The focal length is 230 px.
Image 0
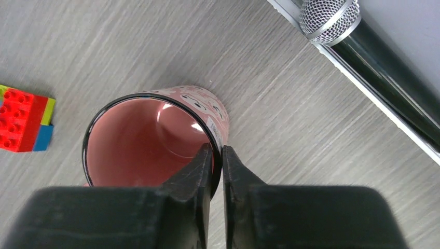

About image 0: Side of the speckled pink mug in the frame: left.
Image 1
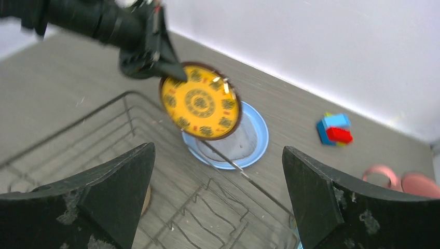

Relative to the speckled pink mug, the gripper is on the left.
